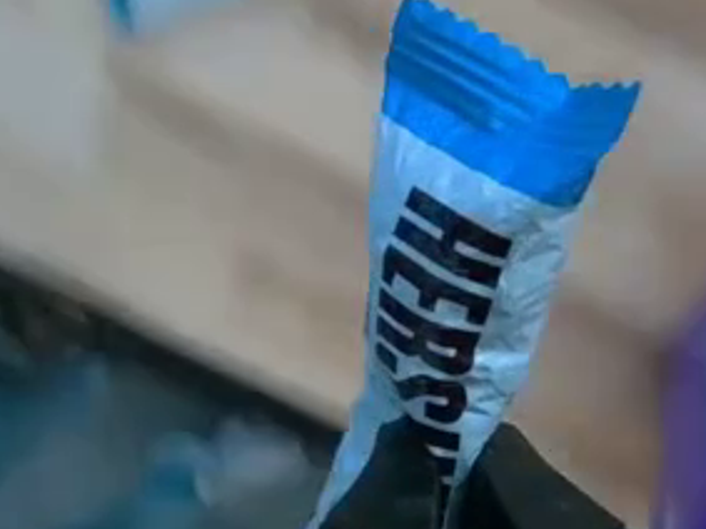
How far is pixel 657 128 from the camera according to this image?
0.289 m

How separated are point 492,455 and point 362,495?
0.019 meters

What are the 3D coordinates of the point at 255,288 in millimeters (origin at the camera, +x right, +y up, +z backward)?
(-39, -10, -333)

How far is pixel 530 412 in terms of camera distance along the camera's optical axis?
0.330 metres

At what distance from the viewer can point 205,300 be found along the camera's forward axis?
338 millimetres

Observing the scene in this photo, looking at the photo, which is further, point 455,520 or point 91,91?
point 91,91

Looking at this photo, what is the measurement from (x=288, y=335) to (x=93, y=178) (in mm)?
100

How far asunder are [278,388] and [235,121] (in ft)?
0.368

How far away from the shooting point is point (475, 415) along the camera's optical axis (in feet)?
0.309

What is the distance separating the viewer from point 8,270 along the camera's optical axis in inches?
13.57

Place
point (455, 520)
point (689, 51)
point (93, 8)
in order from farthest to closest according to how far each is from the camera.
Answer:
point (93, 8) → point (689, 51) → point (455, 520)

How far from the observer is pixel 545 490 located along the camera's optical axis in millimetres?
81

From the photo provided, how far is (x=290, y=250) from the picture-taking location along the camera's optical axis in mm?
325

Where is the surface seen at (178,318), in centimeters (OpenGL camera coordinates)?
(-7.3, -2.3, -34.2)

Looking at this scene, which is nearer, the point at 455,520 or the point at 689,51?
the point at 455,520

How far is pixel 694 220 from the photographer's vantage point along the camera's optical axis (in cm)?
29.7

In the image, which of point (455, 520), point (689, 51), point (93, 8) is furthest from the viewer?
point (93, 8)

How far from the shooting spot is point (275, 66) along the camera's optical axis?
11.99 inches

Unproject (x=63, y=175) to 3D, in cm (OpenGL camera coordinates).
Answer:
(-11.5, 3.5, -33.1)

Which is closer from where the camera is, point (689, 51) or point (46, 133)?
point (689, 51)

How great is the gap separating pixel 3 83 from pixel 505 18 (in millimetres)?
192

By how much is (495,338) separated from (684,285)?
24.2 cm
